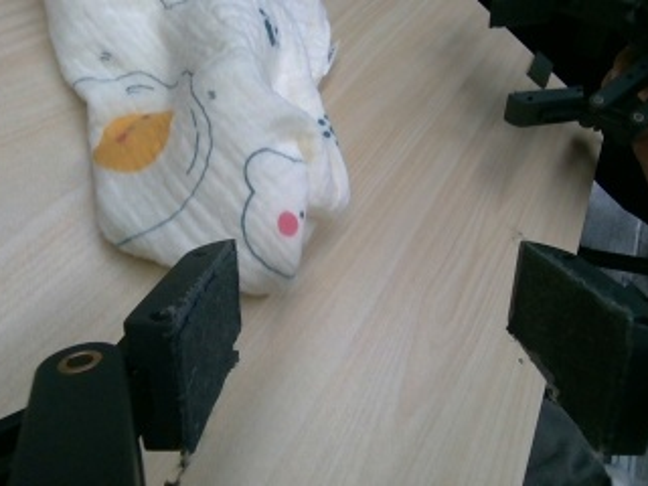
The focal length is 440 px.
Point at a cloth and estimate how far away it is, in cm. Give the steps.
Pixel: (193, 73)
Endpoints: (92, 146), (337, 146)
Size in the image = 337 − 92 = 245 px
Actual size ≈ 9.7 cm
Distance = focal length × actual size / size in the image = 440 × 9.7 / 245 = 17.4 cm
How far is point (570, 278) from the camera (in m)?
0.08
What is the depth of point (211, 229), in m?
0.15
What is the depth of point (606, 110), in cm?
24.9
